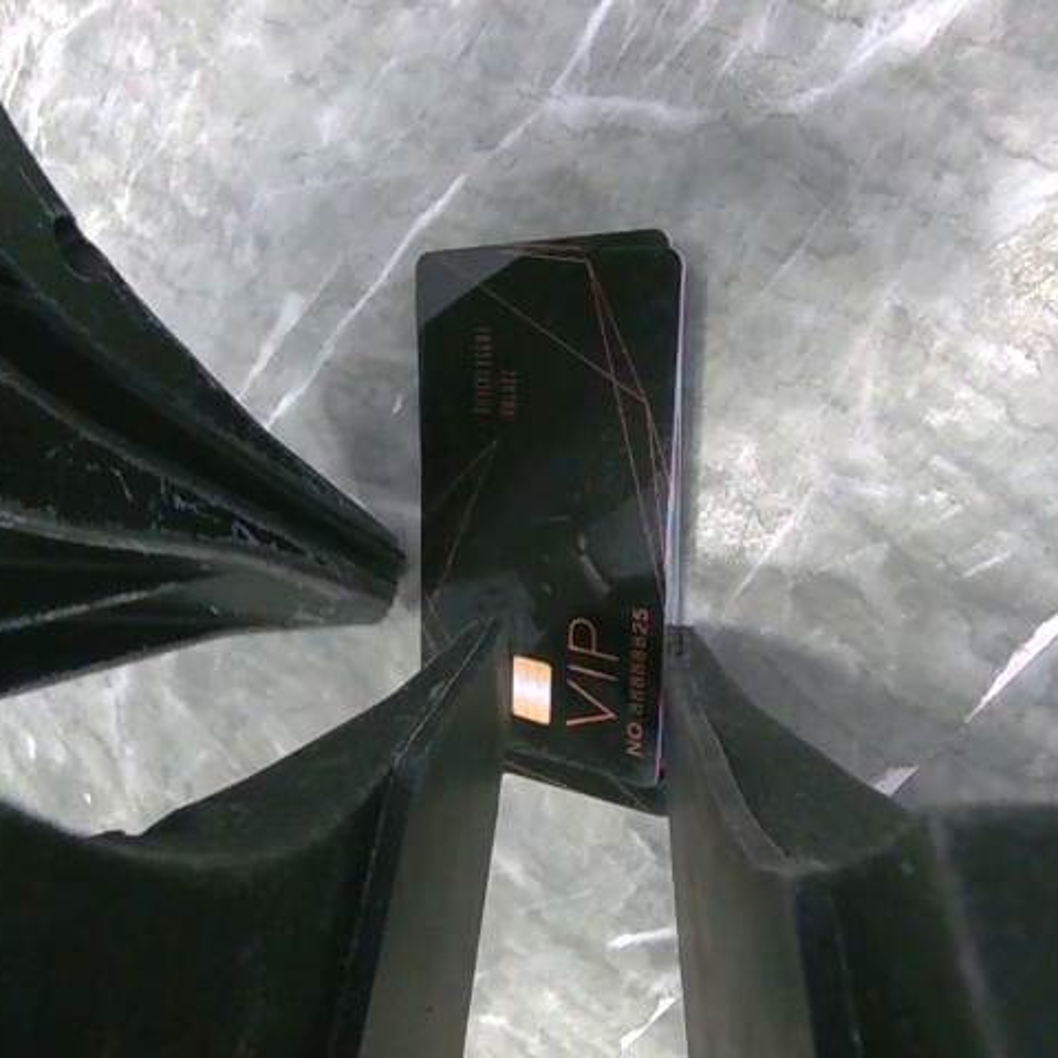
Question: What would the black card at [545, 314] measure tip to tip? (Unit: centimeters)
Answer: Best guess, 9.3 centimetres.

